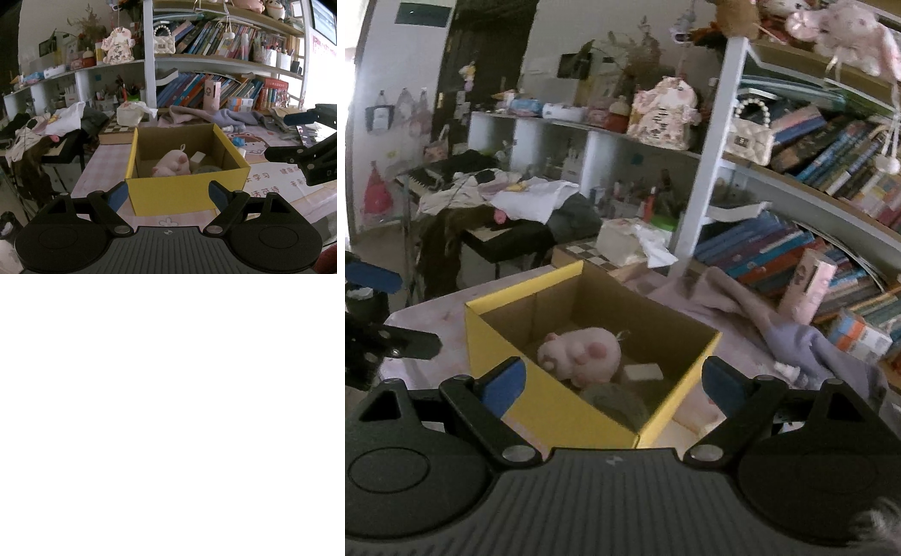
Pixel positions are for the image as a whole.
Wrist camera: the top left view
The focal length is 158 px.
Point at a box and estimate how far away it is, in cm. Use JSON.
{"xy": [185, 194], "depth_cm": 28.8}
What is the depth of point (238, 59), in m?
0.646
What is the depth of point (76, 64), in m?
0.659
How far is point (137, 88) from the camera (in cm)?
83.9
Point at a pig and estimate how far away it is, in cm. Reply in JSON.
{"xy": [171, 162], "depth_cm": 37.9}
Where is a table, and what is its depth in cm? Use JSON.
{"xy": [98, 166], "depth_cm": 46.8}
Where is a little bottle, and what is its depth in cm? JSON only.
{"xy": [232, 127], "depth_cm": 65.1}
